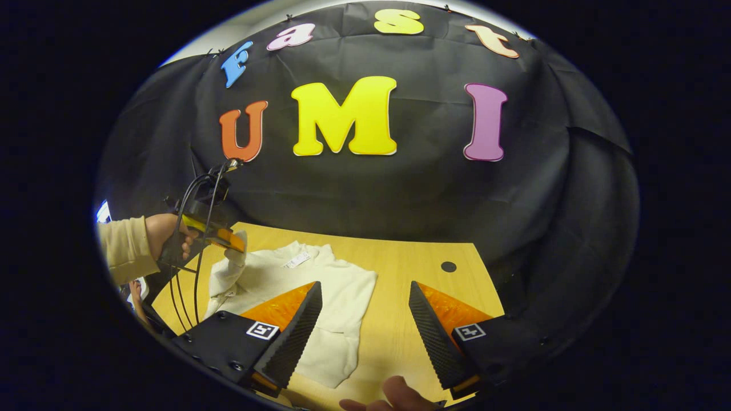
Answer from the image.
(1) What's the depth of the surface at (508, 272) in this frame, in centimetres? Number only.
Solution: 69.4
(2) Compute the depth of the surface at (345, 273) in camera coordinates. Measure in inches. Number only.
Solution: 21.3
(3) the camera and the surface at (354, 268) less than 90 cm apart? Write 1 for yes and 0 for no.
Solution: 1
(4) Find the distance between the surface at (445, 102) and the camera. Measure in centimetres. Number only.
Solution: 43.0
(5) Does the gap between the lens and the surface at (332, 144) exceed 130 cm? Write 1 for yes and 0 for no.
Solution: 0
